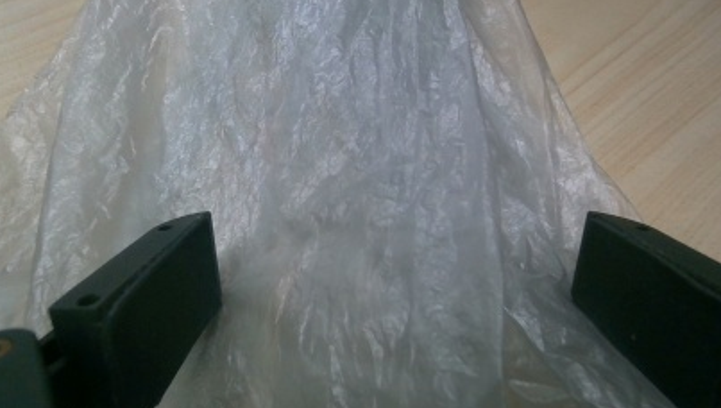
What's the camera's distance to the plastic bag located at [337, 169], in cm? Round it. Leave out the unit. 12
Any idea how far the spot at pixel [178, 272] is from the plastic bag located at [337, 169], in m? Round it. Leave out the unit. 0.06
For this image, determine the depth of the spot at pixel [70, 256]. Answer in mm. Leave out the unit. 102
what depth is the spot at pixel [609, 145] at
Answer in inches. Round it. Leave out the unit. 5
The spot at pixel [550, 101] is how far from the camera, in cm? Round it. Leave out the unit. 13
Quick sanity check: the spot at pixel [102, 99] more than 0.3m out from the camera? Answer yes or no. No
